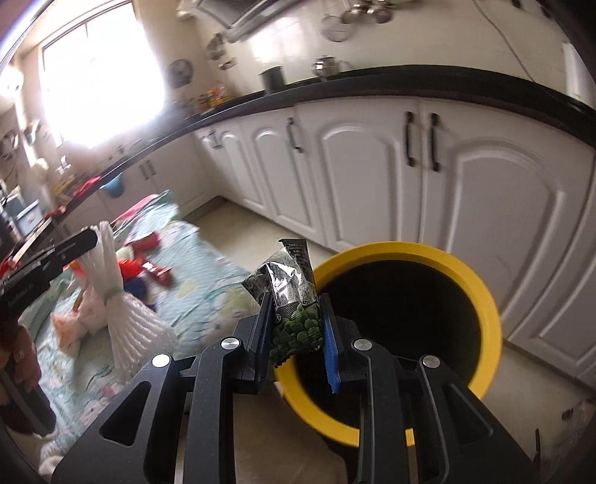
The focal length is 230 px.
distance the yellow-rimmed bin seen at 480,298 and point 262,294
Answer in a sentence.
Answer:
My estimate is 25.9 cm.
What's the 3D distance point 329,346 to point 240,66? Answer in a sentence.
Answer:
It comes to 204.0 cm.
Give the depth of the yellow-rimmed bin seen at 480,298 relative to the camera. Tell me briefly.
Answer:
20.5 cm from the camera.
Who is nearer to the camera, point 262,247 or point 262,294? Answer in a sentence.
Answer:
That would be point 262,294.
